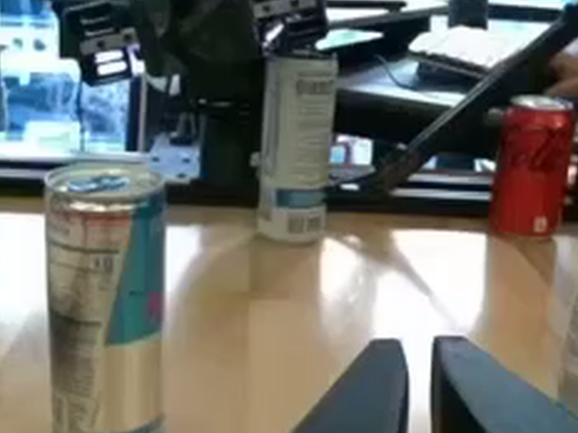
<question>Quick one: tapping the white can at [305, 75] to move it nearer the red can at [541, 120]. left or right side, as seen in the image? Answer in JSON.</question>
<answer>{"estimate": "left"}</answer>
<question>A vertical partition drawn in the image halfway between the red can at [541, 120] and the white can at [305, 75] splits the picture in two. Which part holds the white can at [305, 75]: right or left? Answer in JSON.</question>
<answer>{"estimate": "left"}</answer>
